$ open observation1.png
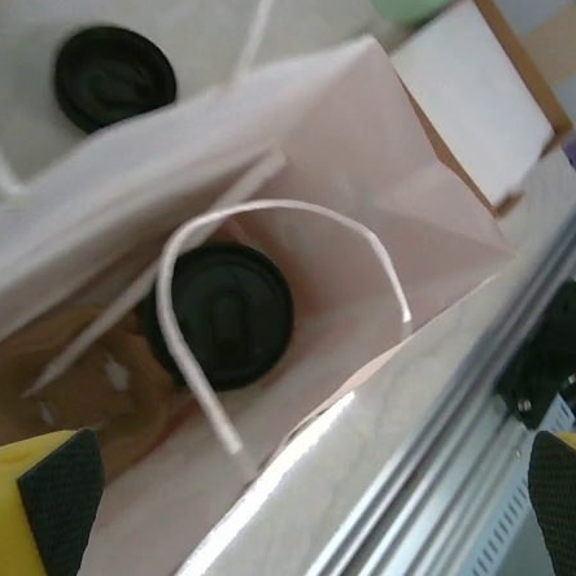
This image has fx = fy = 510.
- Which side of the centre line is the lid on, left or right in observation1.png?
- left
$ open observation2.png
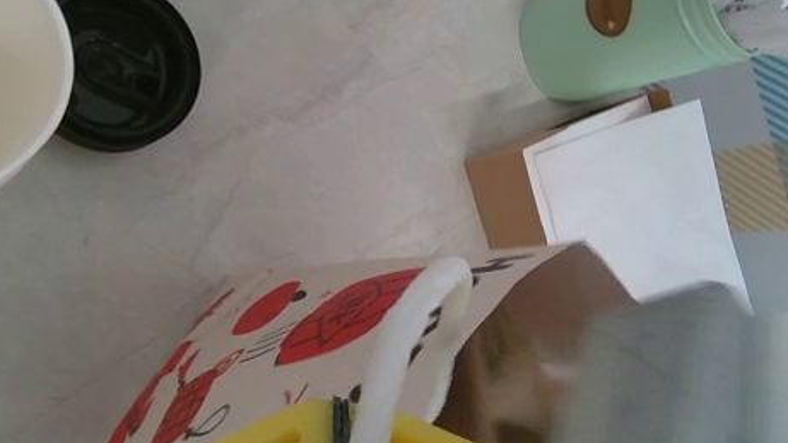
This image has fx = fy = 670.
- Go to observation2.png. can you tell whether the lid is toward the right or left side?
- left
